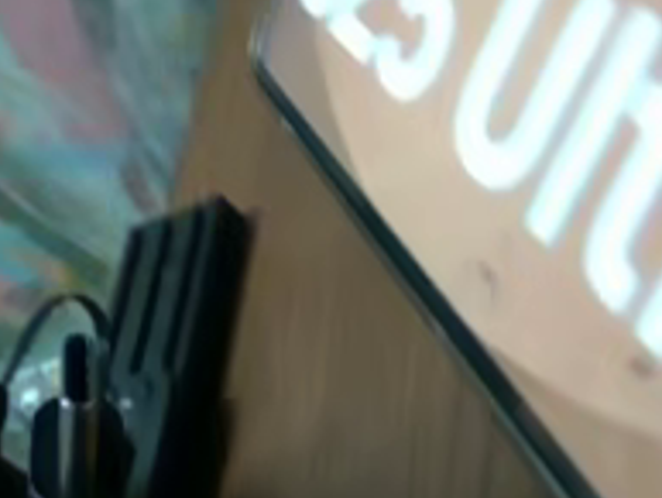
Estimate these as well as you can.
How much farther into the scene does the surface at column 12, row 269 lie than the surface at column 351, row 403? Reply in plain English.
Subtracting the depth of the surface at column 351, row 403 from that of the surface at column 12, row 269 gives 34.4 inches.

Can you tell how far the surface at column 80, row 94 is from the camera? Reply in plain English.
The depth of the surface at column 80, row 94 is 41.8 inches.

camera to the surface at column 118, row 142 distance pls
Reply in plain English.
Relative to the camera, the surface at column 118, row 142 sits at a depth of 43.7 inches.

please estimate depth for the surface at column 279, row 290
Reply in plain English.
Looking through the camera, the surface at column 279, row 290 is about 20.0 inches away.

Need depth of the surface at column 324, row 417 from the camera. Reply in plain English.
From the viewpoint of this photo, the surface at column 324, row 417 is 17.6 inches away.

